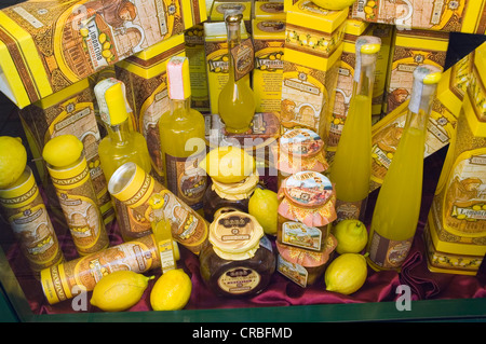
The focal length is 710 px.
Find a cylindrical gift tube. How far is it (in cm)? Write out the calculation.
Position in the image: (77, 196)
Opposite edges: (58, 136), (94, 251)
Apparent span = sqrt((94 - 58)^2 + (251 - 136)^2) = 121 px
True span ≈ 17.7 cm
Depth = focal length * true span / apparent span = 710 * 17.7 / 121 = 103.9 cm
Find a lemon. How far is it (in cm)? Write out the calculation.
Position in the image: (119, 290)
Opposite edges: (91, 302), (152, 277)
Apparent span = sqrt((152 - 91)^2 + (302 - 277)^2) = 66 px
True span ≈ 9.2 cm
Depth = focal length * true span / apparent span = 710 * 9.2 / 66 = 99.0 cm
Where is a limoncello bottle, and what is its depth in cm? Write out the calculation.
Position in the image: (404, 179)
Opposite edges: (382, 267), (428, 65)
Apparent span = sqrt((428 - 382)^2 + (267 - 65)^2) = 207 px
True span ≈ 29.6 cm
Depth = focal length * true span / apparent span = 710 * 29.6 / 207 = 101.5 cm
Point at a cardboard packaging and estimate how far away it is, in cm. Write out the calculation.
Position in the image: (150, 91)
Opposite edges: (151, 46), (154, 177)
Apparent span = sqrt((154 - 151)^2 + (177 - 46)^2) = 131 px
True span ≈ 20.3 cm
Depth = focal length * true span / apparent span = 710 * 20.3 / 131 = 110.0 cm
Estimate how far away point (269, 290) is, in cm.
103.0
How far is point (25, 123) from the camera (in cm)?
106.5
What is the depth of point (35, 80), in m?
0.942
